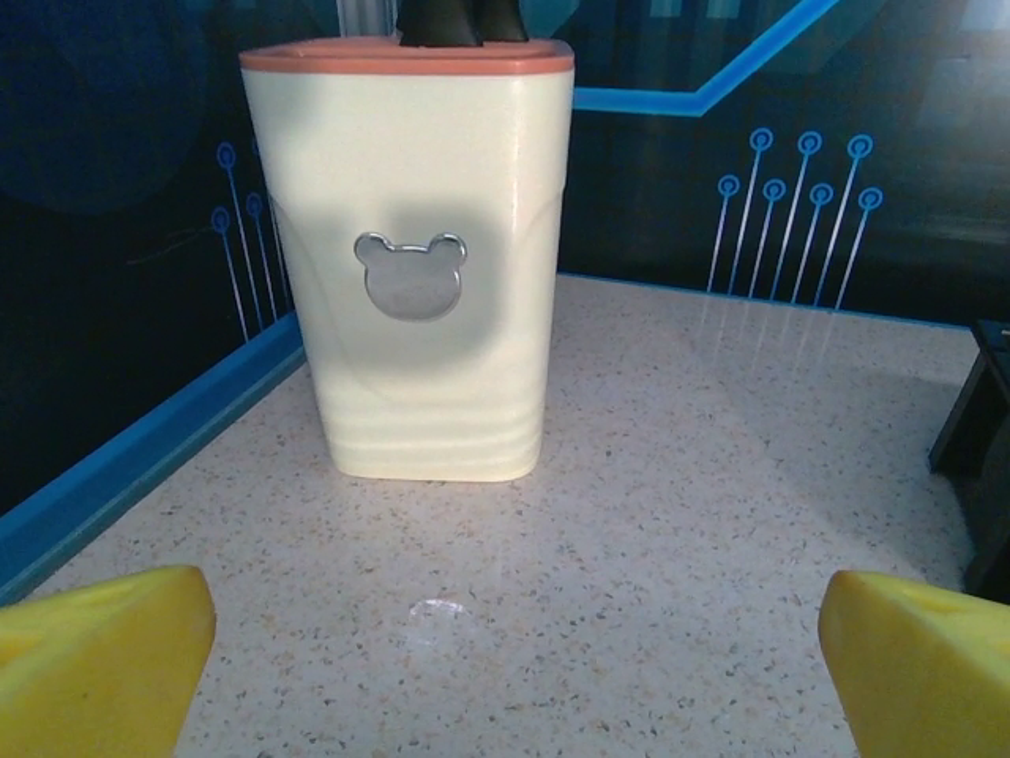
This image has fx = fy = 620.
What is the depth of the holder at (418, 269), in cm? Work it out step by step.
Actual size ≈ 12.0 cm
Opposite edges: (291, 278), (559, 220)
Size in the image = sqrt((559 - 291)^2 + (278 - 220)^2) = 274 px
Distance from the camera = focal length * actual size / size in the image = 620 * 12.0 / 274 = 27.2 cm
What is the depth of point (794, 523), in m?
0.303
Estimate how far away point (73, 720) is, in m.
0.066
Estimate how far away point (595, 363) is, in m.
0.434
